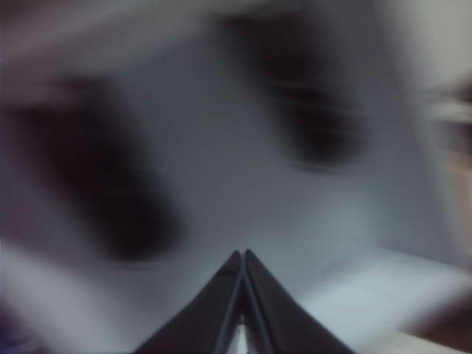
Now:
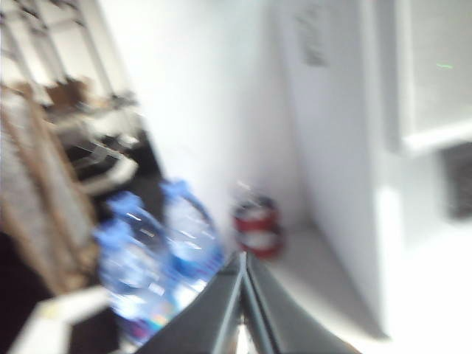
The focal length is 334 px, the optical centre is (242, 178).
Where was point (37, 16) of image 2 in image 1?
out of view
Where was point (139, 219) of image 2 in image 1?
out of view
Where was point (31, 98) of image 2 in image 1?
out of view
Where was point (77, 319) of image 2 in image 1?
out of view
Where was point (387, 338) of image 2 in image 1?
out of view
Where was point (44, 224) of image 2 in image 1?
out of view
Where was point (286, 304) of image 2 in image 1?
on the gripper
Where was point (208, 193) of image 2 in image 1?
out of view
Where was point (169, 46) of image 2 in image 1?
out of view
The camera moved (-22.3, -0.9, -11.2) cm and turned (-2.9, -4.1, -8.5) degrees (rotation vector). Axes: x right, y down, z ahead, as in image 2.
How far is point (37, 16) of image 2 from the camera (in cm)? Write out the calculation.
Same point in image 1: out of view, so can't triangulate
Depth ≈ 348.4 cm
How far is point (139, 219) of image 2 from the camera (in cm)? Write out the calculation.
Same point in image 1: out of view, so can't triangulate
Depth ≈ 45.4 cm
